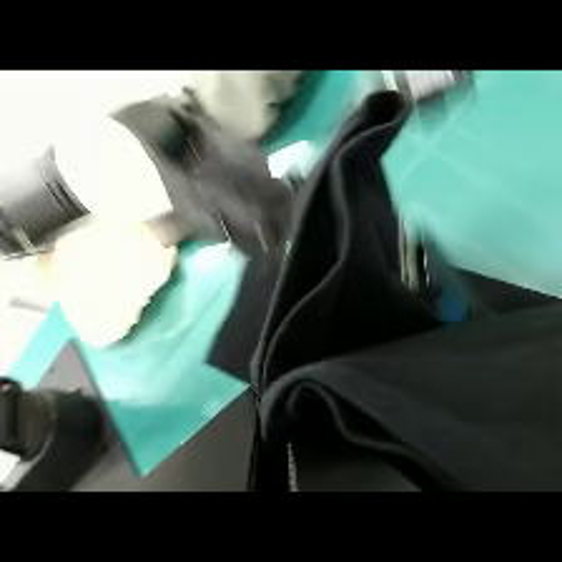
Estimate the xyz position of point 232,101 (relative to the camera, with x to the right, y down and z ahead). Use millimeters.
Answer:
(-11, -200, 547)

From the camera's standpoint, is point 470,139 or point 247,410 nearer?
point 247,410

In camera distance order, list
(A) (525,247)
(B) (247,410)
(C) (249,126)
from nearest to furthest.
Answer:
(B) (247,410) → (A) (525,247) → (C) (249,126)

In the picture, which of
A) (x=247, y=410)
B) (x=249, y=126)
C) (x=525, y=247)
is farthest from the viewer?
(x=249, y=126)

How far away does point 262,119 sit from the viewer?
565 mm

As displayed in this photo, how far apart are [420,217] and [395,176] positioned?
0.049 meters

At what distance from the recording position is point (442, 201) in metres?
0.454

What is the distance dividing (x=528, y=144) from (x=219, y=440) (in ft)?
1.299

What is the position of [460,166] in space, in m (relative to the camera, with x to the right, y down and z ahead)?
(0.169, -0.114, 0.451)

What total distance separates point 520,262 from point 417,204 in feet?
0.319

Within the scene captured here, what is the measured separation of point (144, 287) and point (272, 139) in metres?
0.219

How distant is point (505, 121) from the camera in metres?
0.434

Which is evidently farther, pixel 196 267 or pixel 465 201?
pixel 196 267

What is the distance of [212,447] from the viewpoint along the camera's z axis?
120 mm

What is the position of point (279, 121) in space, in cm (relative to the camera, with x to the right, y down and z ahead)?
(3.7, -19.6, 59.0)

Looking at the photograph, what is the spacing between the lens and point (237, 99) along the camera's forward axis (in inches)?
21.56

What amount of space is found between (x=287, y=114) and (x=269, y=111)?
1.06 inches

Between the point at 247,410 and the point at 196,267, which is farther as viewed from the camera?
the point at 196,267

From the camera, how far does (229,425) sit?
13.1cm

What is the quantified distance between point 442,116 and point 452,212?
0.087 m

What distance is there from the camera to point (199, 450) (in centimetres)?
12.0

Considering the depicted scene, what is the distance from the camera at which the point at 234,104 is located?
54.9 cm

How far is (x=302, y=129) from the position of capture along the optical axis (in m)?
0.567
